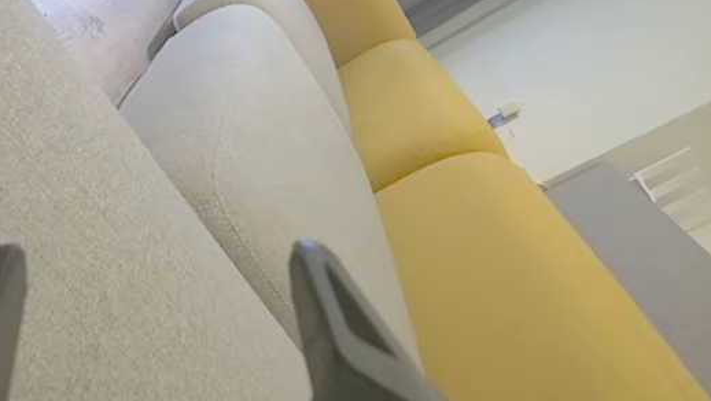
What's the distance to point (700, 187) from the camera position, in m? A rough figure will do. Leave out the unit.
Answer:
2.12
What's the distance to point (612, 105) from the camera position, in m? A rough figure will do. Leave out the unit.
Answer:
2.30
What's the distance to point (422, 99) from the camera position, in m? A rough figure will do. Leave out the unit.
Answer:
2.19
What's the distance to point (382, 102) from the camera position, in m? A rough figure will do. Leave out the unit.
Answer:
2.33
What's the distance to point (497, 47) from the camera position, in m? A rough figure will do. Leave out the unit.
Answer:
3.21
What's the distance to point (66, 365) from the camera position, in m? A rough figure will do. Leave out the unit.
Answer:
0.22
